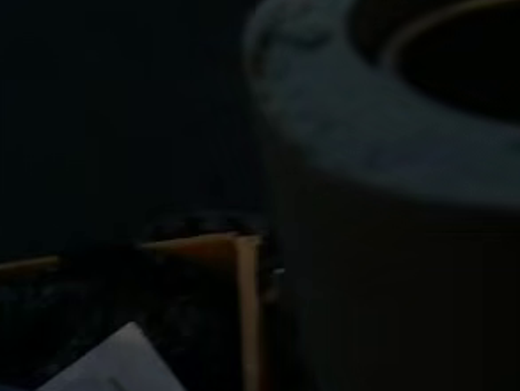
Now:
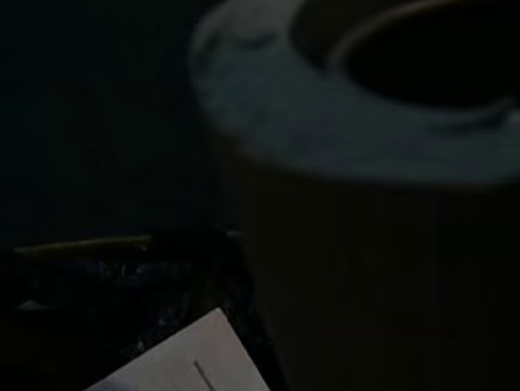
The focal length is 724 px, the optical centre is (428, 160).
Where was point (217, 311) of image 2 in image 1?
[131, 325]
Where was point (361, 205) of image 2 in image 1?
on the gripper
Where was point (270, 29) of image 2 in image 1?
on the gripper
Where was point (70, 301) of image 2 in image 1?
out of view
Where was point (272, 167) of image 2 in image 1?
on the gripper
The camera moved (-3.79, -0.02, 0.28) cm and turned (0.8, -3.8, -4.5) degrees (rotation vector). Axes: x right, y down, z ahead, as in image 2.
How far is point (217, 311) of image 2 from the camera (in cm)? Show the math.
Match in image 1: (131, 325)
Lens distortion: small
Without the rotation = (131, 325) rotated by (-0.8, 3.8, 4.5) degrees = (173, 310)
Shift in x = 173 − 217 = -44 px
Pixels from centre = 173 − 428 = -255 px
Depth = (focal length × move right − pixels from centre × move ahead) / shift = (724 × (-3.79) − (-255) × 0.28) / (-44) = (-2743.96 − (-71.4)) / (-44) = -2672.56 / (-44) = 60.7 cm
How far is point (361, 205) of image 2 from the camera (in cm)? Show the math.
Match in image 1: it moves with the camera, so can't triangulate
Depth ≈ 5.3 cm
